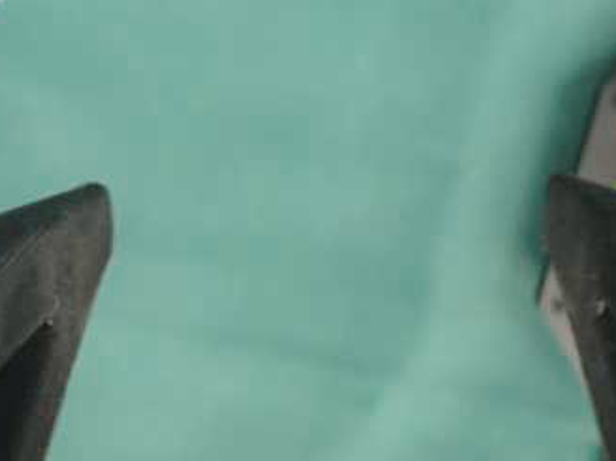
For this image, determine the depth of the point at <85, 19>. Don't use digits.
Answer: Forty-three centimetres
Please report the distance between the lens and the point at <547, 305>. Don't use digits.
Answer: Forty-five centimetres
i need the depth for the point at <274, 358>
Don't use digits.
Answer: Forty-eight centimetres
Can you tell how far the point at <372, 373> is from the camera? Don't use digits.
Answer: Forty-eight centimetres
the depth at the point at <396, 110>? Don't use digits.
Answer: Forty-five centimetres
